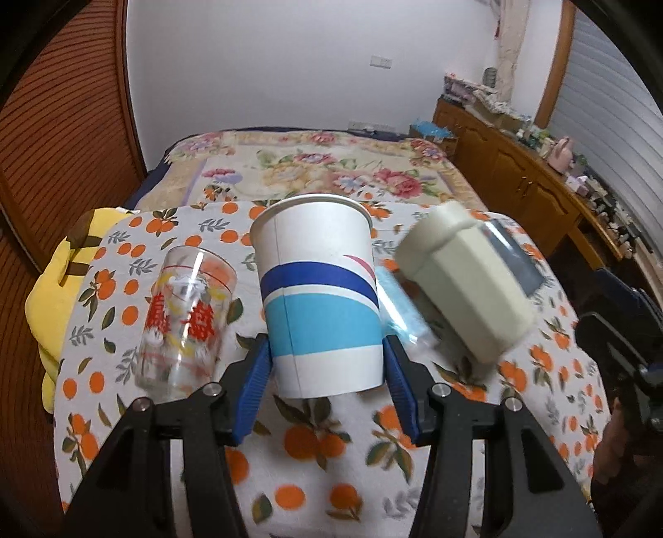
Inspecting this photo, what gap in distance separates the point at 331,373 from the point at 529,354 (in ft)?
0.872

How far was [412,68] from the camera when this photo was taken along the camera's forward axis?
1455mm

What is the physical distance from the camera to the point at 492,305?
0.558 ft

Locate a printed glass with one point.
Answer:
[187, 318]

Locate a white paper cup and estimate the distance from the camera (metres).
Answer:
[320,298], 0.099 metres

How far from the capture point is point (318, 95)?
1.591 m

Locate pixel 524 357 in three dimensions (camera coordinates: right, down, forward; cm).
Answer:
(21.8, 9.2, 21.2)

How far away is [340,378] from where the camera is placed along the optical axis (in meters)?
0.091

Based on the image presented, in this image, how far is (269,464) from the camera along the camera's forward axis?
0.449 feet

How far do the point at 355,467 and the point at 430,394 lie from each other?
12.0cm

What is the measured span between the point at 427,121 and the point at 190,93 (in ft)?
6.521

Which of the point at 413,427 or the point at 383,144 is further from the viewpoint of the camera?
the point at 383,144

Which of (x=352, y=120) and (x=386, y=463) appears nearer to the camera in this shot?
(x=386, y=463)

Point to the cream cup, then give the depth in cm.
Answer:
(464, 286), 18.2 cm

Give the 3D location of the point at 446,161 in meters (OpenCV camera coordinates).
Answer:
(0.596, -0.581, 1.108)

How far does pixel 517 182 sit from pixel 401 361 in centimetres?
163.4

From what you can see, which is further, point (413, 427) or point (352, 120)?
point (352, 120)

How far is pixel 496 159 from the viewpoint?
1272mm

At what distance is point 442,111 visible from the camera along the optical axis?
1678mm

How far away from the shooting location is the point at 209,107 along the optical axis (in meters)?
1.461
